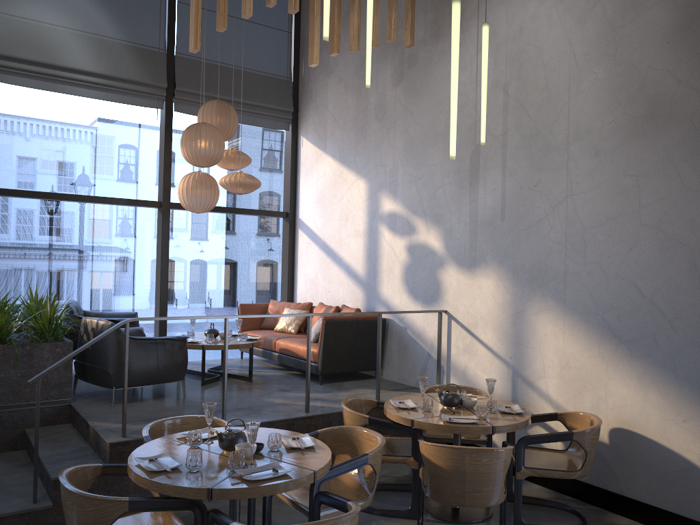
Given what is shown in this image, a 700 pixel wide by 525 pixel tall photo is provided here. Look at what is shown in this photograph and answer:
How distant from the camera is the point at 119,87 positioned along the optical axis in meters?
7.31

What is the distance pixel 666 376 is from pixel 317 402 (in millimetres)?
2901

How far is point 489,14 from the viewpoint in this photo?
5752 mm

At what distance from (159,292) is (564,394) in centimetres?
498

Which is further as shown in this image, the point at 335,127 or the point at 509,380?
the point at 335,127

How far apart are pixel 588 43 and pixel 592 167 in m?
1.01

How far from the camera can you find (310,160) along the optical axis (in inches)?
332

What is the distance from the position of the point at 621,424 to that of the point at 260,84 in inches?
246

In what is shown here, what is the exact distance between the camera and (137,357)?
5341 mm

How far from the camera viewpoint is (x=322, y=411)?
529 centimetres

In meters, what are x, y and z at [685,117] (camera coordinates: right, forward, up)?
(2.34, 4.22, 1.01)

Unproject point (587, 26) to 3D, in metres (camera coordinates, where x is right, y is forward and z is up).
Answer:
(1.91, 4.88, 1.90)

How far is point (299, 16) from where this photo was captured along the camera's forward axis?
8.73 metres

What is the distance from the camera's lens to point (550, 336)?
509 cm

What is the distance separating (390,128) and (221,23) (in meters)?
2.44

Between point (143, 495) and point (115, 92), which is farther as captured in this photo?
point (115, 92)

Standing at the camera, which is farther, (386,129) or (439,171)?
(386,129)

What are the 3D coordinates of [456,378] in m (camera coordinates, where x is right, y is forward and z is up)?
(1.05, 5.98, -1.14)

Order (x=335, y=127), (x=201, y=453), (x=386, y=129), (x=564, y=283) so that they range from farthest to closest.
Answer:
(x=335, y=127) > (x=386, y=129) > (x=564, y=283) > (x=201, y=453)

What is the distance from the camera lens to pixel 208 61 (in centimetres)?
797

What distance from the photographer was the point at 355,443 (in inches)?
155

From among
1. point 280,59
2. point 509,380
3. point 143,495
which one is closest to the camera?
point 143,495

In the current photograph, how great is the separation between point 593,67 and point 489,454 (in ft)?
10.4
